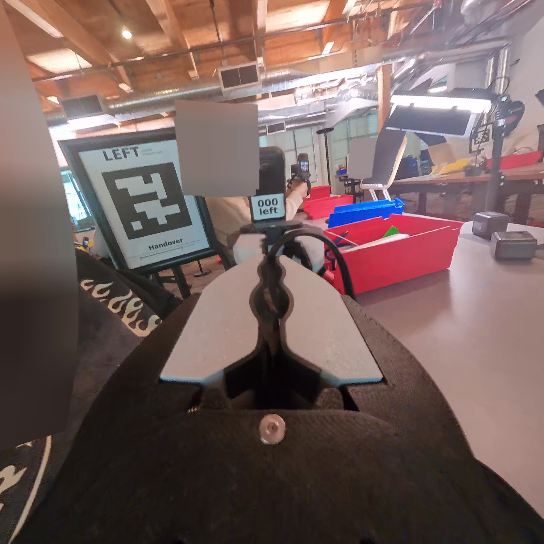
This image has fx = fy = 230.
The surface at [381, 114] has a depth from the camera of 15 ft.
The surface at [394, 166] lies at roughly 4 ft from the camera.
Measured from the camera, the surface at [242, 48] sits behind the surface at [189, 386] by 13 ft.
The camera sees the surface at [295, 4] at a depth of 11 ft.
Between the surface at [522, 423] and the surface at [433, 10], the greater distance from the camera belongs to the surface at [433, 10].
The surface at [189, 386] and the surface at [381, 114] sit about 20 ft from each other.
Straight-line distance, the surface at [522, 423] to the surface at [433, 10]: 18 ft.
